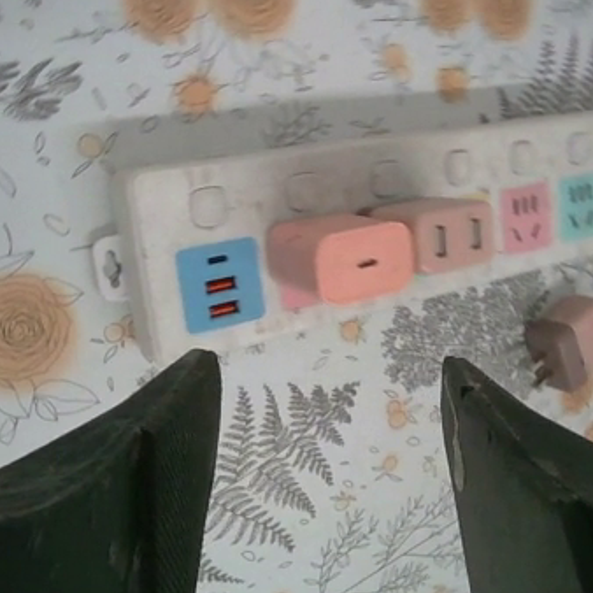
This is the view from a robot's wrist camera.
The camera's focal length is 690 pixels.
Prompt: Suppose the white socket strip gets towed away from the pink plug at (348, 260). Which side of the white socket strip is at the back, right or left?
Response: left

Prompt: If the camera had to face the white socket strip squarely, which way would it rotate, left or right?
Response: right

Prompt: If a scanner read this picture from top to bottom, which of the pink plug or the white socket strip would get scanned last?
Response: the pink plug

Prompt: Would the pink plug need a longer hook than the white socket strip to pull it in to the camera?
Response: no

